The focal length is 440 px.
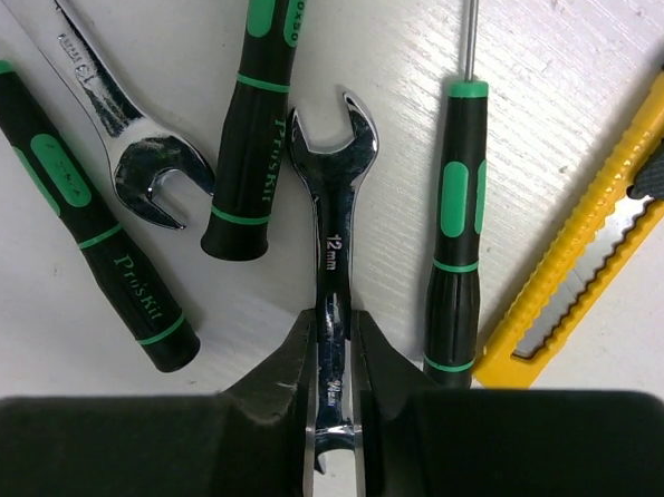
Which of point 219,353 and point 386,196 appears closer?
point 386,196

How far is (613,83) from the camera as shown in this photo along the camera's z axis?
11.2 cm

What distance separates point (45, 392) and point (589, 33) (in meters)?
0.217

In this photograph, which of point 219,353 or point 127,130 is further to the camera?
point 219,353

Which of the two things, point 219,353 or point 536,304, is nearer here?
point 536,304

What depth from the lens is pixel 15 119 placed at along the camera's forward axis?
0.374 ft

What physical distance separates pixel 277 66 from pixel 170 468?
9.2 centimetres

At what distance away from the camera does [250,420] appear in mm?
42

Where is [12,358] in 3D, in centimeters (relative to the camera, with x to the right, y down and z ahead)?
(-11.8, 4.1, 16.2)

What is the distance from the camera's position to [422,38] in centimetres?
10.8

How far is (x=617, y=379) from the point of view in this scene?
6.31 inches

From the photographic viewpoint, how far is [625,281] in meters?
0.140

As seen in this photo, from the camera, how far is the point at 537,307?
0.136m

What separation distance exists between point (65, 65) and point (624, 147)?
0.149 meters

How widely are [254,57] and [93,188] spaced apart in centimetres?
6.3

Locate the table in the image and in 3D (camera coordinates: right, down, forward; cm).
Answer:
(602, 47), at (6.8, -5.1, 10.8)

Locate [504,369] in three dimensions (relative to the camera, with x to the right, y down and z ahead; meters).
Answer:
(0.060, 0.042, 0.150)

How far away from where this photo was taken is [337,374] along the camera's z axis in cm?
14.4
